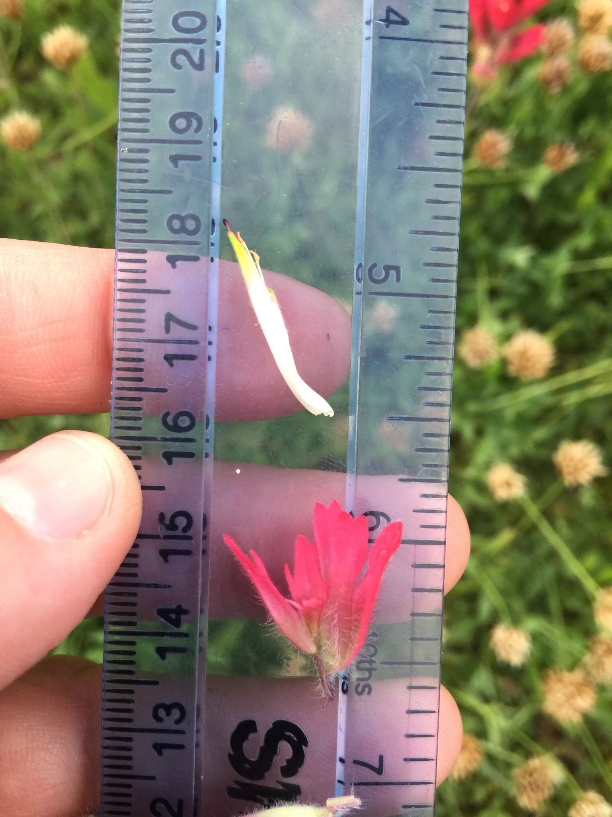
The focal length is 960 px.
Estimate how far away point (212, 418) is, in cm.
10.2
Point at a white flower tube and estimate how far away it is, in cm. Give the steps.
Pixel: (273, 325)
Edge pixels: (224, 219), (314, 413)
Size in pixels = sqrt((314 - 224)^2 + (413 - 219)^2) = 214 px
Actual size: about 2.2 cm
Distance = focal length * actual size / size in pixels = 960 * 2.2 / 214 = 9.9 cm
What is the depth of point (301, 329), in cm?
10.2
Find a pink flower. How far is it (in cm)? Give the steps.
Pixel: (326, 587)
Edge pixels: (307, 654), (349, 515)
Size in pixels = sqrt((349 - 307)^2 + (654 - 515)^2) = 145 px
Actual size: about 1.5 cm
Distance = focal length * actual size / size in pixels = 960 * 1.5 / 145 = 9.9 cm
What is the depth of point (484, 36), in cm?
12.6
